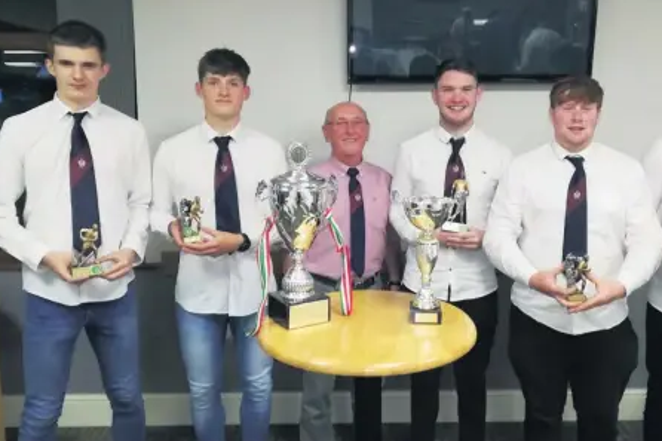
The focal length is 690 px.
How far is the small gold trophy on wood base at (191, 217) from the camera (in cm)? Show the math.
Edge pixels: (189, 198), (191, 242)
Physical size ~ 14.9 cm
Size in pixels = sqrt((191 - 189)**2 + (242 - 198)**2) = 44 px
Distance = focal length * physical size / size in pixels = 690 * 14.9 / 44 = 233.7 cm
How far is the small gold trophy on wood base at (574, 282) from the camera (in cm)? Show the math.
Edge pixels: (577, 255), (573, 303)
Physical size ~ 14.8 cm
Size in pixels = sqrt((577 - 573)**2 + (303 - 255)**2) = 48 px
Distance = focal length * physical size / size in pixels = 690 * 14.8 / 48 = 212.8 cm
